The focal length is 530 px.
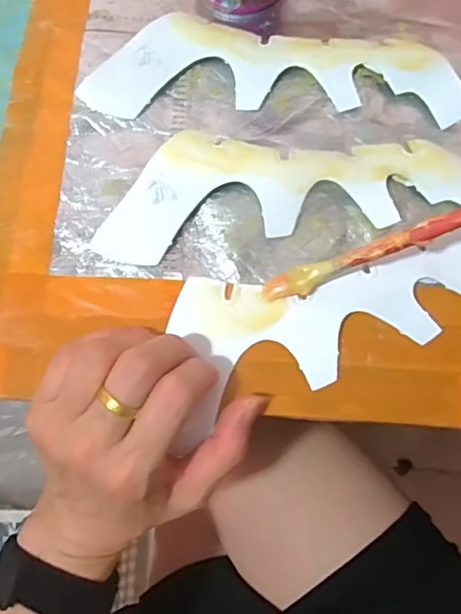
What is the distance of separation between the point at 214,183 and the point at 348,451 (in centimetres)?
20.7

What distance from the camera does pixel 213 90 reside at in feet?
1.07

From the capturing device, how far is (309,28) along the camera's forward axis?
343 mm

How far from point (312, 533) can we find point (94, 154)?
278mm

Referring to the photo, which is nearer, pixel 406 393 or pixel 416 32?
pixel 406 393

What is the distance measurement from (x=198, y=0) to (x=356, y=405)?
0.921 ft

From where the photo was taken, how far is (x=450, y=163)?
308mm

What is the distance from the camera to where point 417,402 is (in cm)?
28.0

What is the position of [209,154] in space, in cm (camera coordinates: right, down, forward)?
(-1.2, -8.8, 29.9)

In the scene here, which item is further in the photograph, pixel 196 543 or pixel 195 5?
pixel 196 543

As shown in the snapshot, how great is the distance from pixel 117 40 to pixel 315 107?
0.13 meters

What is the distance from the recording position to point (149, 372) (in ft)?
0.76

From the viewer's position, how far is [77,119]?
309mm

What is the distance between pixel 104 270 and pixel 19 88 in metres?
0.13

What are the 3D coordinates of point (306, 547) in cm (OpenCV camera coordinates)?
(5.0, 15.6, 36.4)

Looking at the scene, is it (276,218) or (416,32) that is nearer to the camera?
(276,218)

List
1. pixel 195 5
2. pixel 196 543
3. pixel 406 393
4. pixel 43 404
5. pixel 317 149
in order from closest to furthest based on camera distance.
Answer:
pixel 43 404
pixel 406 393
pixel 317 149
pixel 195 5
pixel 196 543

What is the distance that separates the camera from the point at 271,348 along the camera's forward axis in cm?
28.0

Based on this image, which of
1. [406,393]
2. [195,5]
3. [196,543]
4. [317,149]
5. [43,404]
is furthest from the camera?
[196,543]

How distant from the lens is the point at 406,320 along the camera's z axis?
0.942 feet

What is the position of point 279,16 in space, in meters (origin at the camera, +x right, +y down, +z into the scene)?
(0.033, -0.197, 0.348)

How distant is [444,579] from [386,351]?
0.20 meters

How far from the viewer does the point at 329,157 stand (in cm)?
30.3
